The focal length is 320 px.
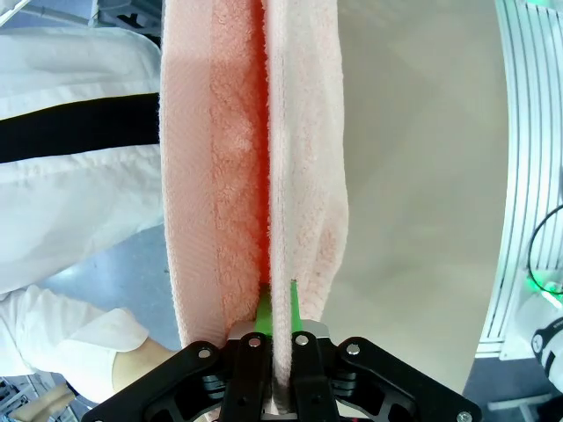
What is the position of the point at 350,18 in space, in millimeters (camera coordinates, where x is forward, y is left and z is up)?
(423, -109, 309)

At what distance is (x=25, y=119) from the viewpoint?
1.004 feet

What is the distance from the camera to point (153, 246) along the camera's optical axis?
1.71 m

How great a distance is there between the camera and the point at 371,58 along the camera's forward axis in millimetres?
431

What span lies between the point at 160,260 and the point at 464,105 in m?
1.67

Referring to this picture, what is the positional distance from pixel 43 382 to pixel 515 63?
4716mm

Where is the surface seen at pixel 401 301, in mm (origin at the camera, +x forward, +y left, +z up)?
(503, -205, -144)

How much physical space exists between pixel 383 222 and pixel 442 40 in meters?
0.31

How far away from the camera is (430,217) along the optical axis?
461 millimetres

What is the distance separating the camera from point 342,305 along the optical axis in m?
0.53

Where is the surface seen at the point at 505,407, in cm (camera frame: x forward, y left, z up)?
(141.7, -145.3, -123.8)

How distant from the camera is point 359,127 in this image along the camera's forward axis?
0.46m

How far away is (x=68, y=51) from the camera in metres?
0.35

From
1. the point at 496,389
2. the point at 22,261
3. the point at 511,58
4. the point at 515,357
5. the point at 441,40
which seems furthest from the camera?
the point at 496,389

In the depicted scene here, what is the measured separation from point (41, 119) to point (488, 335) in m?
0.96

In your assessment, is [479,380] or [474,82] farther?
[479,380]

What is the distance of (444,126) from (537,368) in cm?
190.9

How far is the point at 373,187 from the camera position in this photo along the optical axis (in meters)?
0.48

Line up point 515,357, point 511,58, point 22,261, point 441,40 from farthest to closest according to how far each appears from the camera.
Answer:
point 515,357 > point 511,58 > point 441,40 > point 22,261

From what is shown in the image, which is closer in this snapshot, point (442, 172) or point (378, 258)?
point (442, 172)

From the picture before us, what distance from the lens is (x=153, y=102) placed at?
0.52 metres

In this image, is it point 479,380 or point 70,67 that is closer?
point 70,67

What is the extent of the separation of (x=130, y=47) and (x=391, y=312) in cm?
64.8
